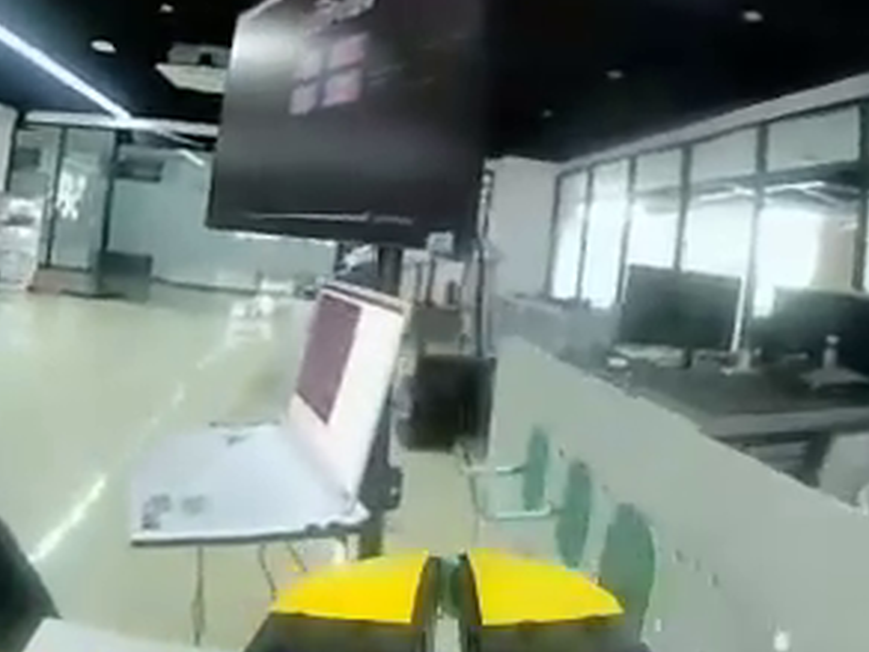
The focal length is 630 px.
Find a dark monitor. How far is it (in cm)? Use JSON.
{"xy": [668, 311], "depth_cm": 268.5}
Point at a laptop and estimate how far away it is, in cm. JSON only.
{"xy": [284, 477], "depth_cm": 74.3}
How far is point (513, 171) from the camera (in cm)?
497.6
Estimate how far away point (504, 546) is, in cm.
31.5
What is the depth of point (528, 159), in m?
4.959
